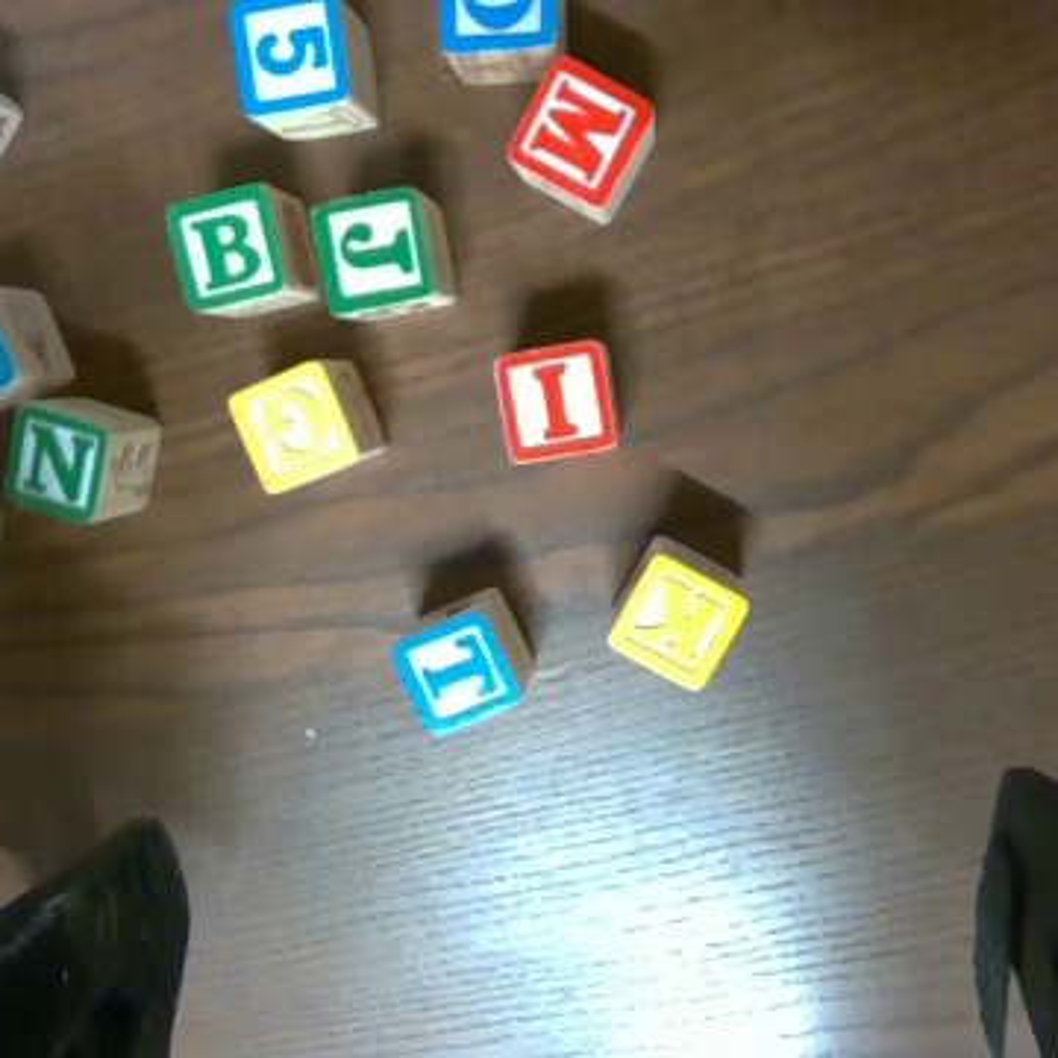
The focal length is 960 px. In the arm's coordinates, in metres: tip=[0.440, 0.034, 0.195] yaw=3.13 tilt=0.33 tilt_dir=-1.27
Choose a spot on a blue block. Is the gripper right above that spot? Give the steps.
Blue block: at (451, 659)
Where the gripper would land: (626, 571)
Error right in the image: about -0.050 m
Error up in the image: about -0.024 m
Image right, in the arm's axes = (cos(yaw), sin(yaw)) = (cos(3.13), sin(3.13)) = (-1.000, 0.012)
Image up, in the arm's axes = (-sin(yaw), cos(yaw)) = (-0.012, -1.000)
Move = error right * image right + error up * image up = -0.050 * (-1.000, 0.012) + (-0.024) * (-0.012, -1.000) = (0.050, 0.023) m
Target = tip + move = (0.440, 0.034) + (0.050, 0.023) = (0.490, 0.057) m
Length of the move = sqrt(0.050^2 + 0.023^2) = 0.055 m
Lined up (within 0.02 m)? 0.055 >= 0.02, so no
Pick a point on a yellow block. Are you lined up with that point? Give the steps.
Yellow block: at (686, 612)
Where the gripper would land: (626, 571)
Error right in the image: about 0.017 m
Error up in the image: about -0.008 m
Image right, in the arm's axes = (cos(yaw), sin(yaw)) = (cos(3.13), sin(3.13)) = (-1.000, 0.012)
Image up, in the arm's axes = (-sin(yaw), cos(yaw)) = (-0.012, -1.000)
Move = error right * image right + error up * image up = 0.017 * (-1.000, 0.012) + (-0.008) * (-0.012, -1.000) = (-0.017, 0.008) m
Target = tip + move = (0.440, 0.034) + (-0.017, 0.008) = (0.423, 0.042) m
Length of the move = sqrt((-0.017)^2 + 0.008^2) = 0.019 m
Lined up (within 0.02 m)? 0.019 < 0.02, so yes
